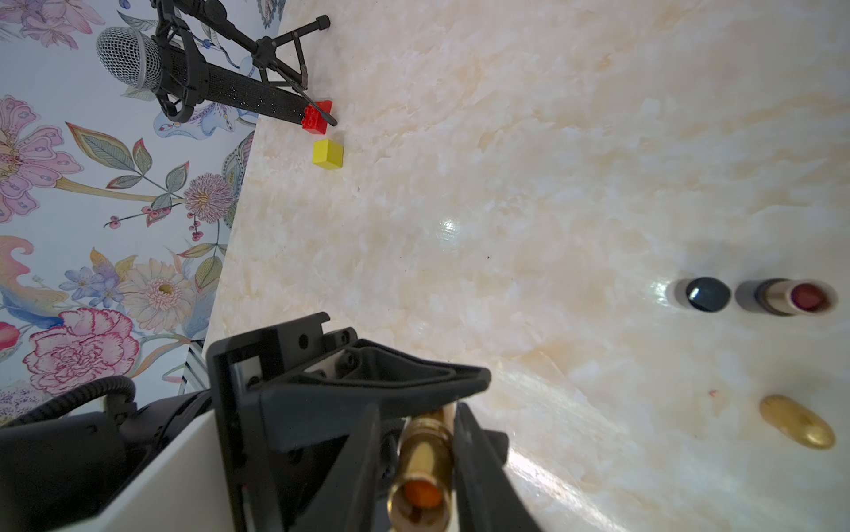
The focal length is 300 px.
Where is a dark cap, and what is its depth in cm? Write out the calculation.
Pixel: (706, 292)
Edge pixels: (705, 311), (710, 277)
Size in the image = sqrt((710 - 705)^2 + (311 - 277)^2) = 34 px
True size: about 2.0 cm
Distance = focal length * true size / size in the image = 300 * 2.0 / 34 = 17.6 cm
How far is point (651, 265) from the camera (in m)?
0.23
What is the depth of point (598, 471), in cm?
23.0
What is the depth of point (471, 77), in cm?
32.5
